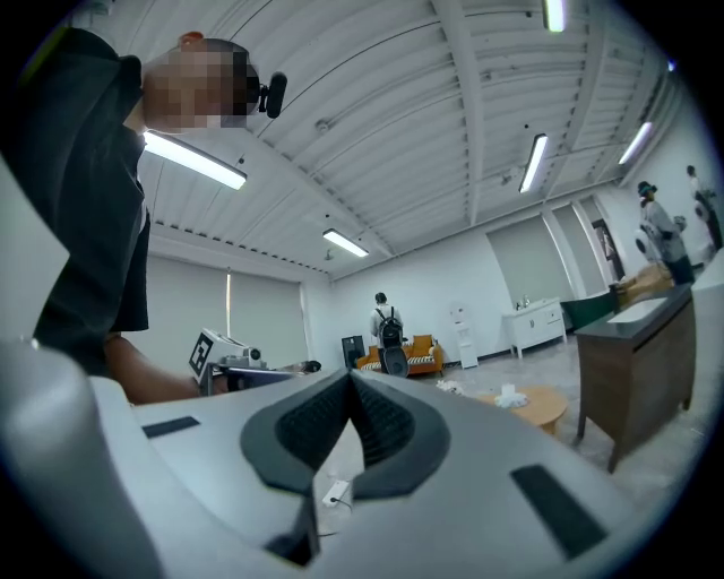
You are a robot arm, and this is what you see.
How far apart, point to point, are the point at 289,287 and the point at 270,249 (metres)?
1.093 metres.
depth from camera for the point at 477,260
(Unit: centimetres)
310.8 centimetres.
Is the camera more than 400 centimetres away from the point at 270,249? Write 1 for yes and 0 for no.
0
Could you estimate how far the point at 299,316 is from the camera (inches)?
154.0 inches.
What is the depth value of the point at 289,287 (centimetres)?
389.6 centimetres.
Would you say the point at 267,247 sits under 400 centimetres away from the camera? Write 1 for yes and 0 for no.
1
